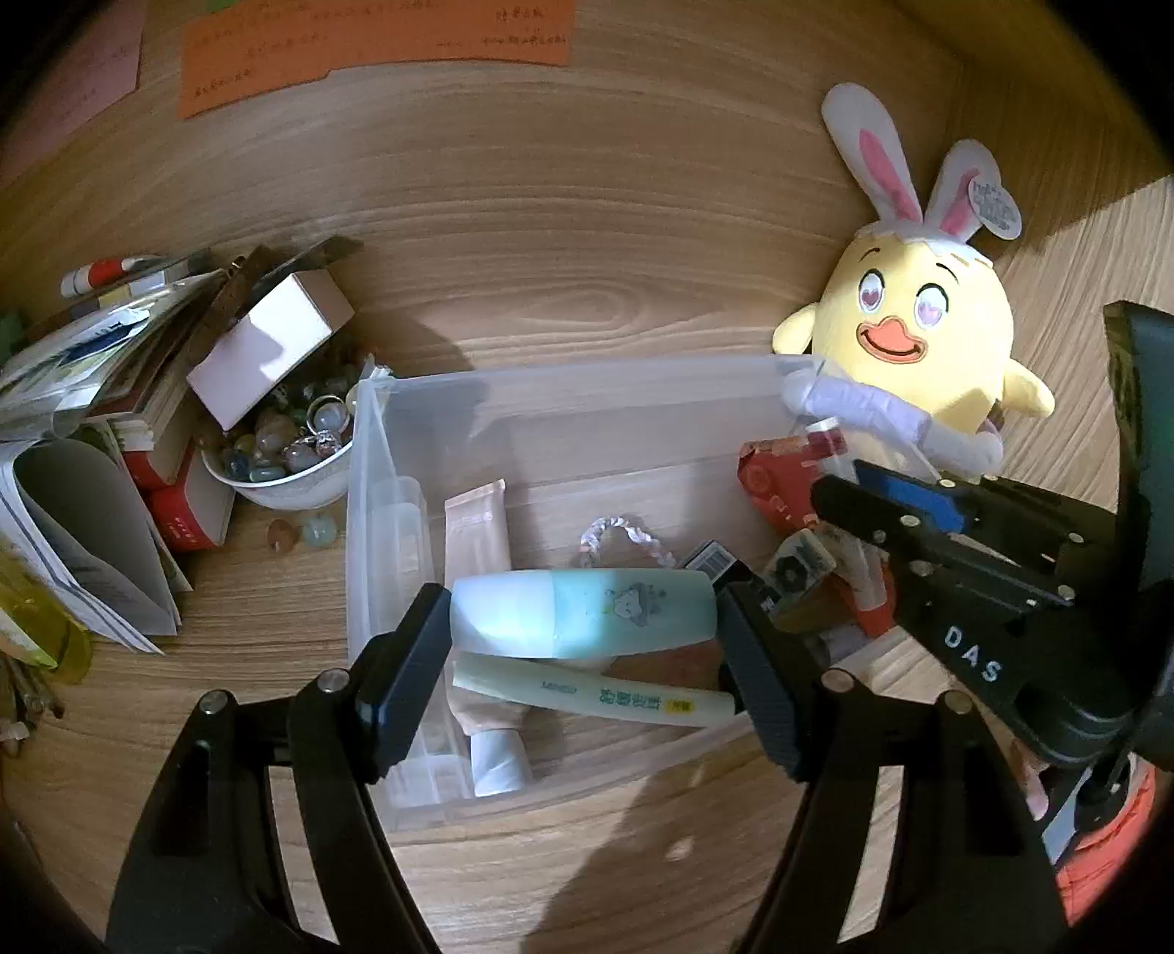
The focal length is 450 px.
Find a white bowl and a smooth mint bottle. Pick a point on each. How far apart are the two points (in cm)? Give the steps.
White bowl: pixel (320, 485), depth ≈ 17.8 cm
Smooth mint bottle: pixel (532, 614), depth ≈ 11.1 cm
Offset in the image plane ≈ 11.1 cm
Depth offset = 17.8 − 11.1 = 6.7 cm
Total distance = √(offset in the image plane² + depth offset²) = √(11.1² + 6.7²) = 13.0 cm
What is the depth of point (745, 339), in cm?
32.6
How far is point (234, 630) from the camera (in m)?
0.159
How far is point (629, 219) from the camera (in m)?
0.235
